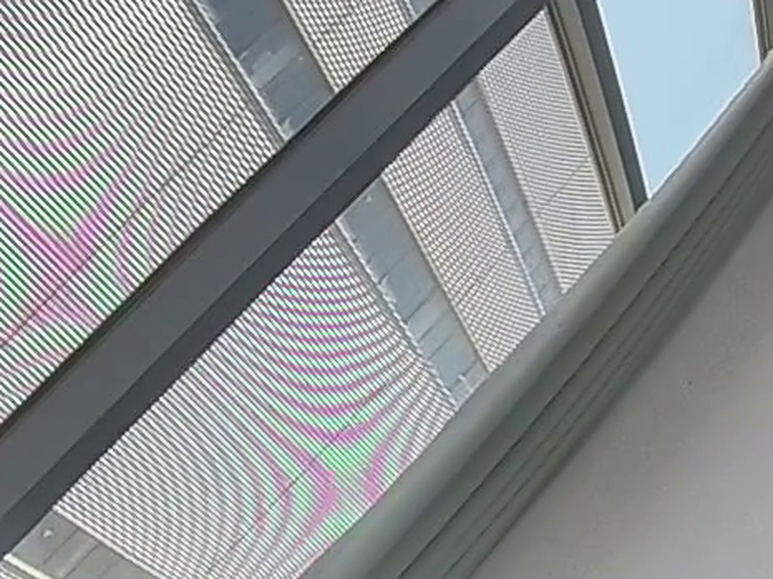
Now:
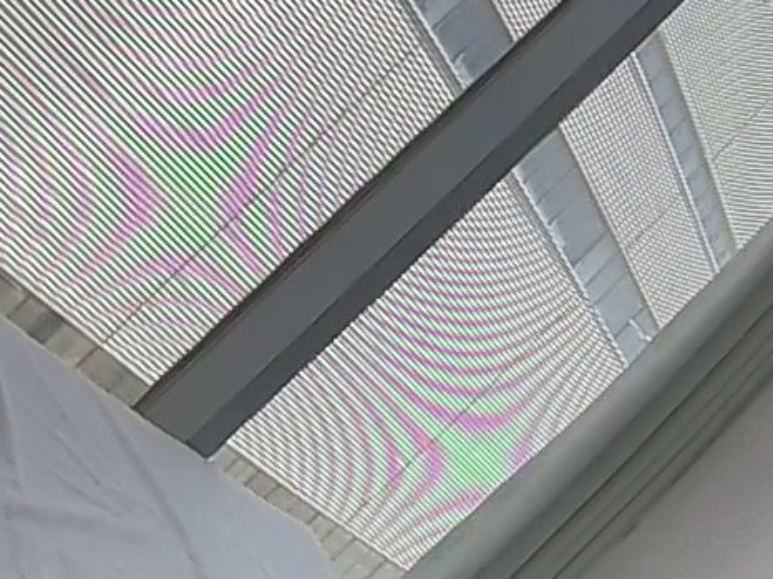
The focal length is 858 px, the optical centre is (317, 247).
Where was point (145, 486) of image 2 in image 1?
out of view
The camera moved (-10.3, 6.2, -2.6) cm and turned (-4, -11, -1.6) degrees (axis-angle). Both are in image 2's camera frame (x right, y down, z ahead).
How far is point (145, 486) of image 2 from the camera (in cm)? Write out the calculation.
In image 1: out of view, so can't triangulate
Estimated depth ≈ 107.7 cm
